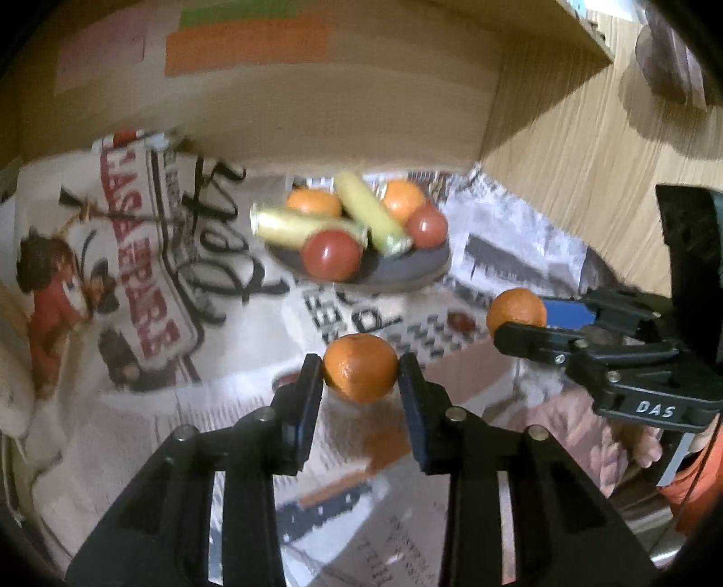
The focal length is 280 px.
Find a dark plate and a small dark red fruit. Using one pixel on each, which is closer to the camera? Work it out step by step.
Dark plate: pixel (420, 267), depth ≈ 26.8 cm
Small dark red fruit: pixel (330, 253), depth ≈ 20.6 cm
Comparison: 20.6 < 26.8
Answer: small dark red fruit
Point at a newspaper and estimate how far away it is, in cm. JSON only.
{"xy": [164, 319], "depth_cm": 19.5}
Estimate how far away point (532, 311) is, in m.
0.133
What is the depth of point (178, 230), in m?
0.232
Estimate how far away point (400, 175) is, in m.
0.430
